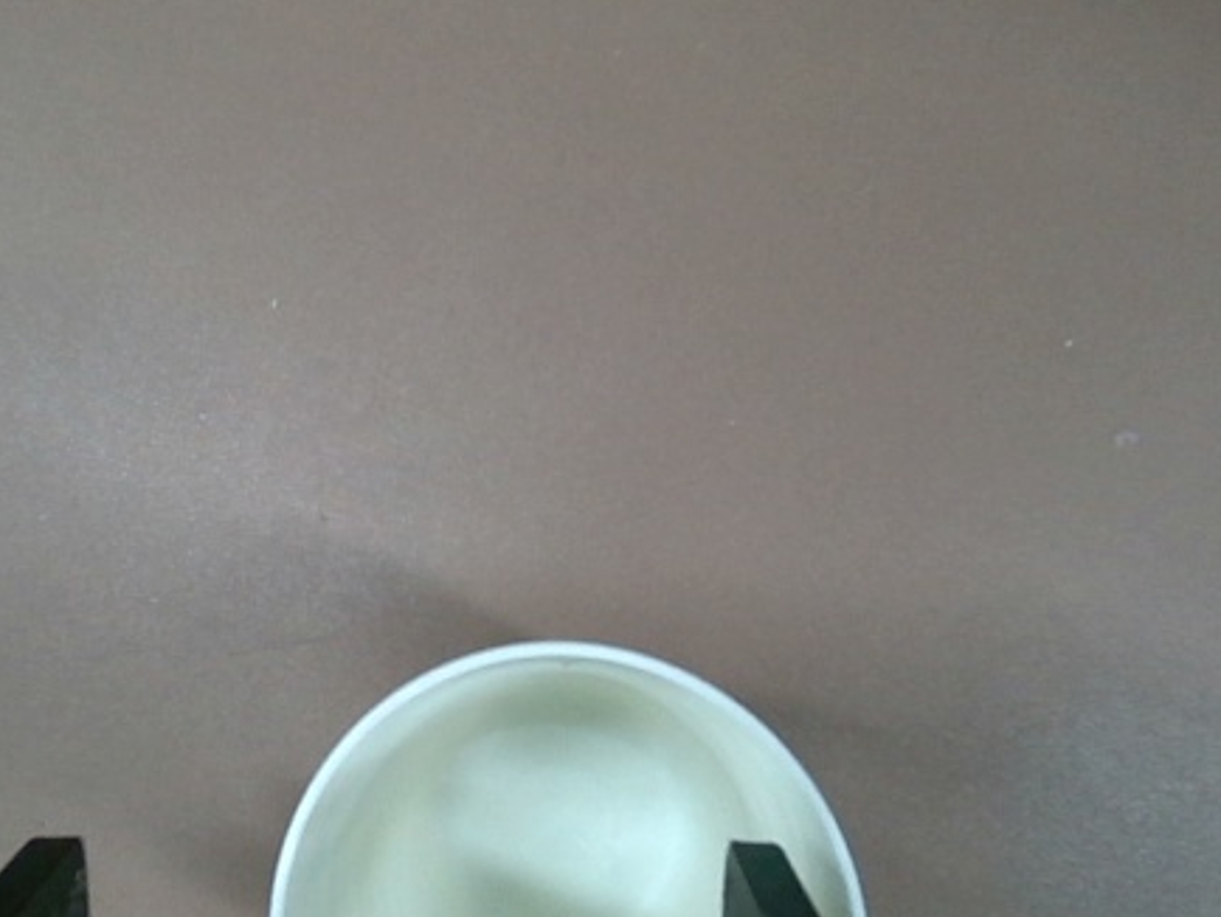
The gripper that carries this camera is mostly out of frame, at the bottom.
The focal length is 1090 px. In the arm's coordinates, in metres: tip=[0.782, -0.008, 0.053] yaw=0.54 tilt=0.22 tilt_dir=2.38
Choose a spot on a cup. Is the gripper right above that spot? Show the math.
Cup: at (504, 859)
Where the gripper would land: (428, 855)
Error right in the picture ~ 0.014 m
Error up in the picture ~ -0.002 m
Picture right, in the arm's axes = (cos(yaw), sin(yaw)) = (cos(0.54), sin(0.54)) = (0.858, 0.514)
Picture up, in the arm's axes = (-sin(yaw), cos(yaw)) = (-0.514, 0.858)
Move = error right * picture right + error up * picture up = 0.014 * (0.858, 0.514) + (-0.002) * (-0.514, 0.858) = (0.013, 0.005) m
Goal = tip + move = (0.782, -0.008) + (0.013, 0.005) = (0.795, -0.003) m
Distance to move = sqrt(0.013**2 + 0.005**2) = 0.014 m
Lined up (within 0.02 m)? 0.014 < 0.02, so yes
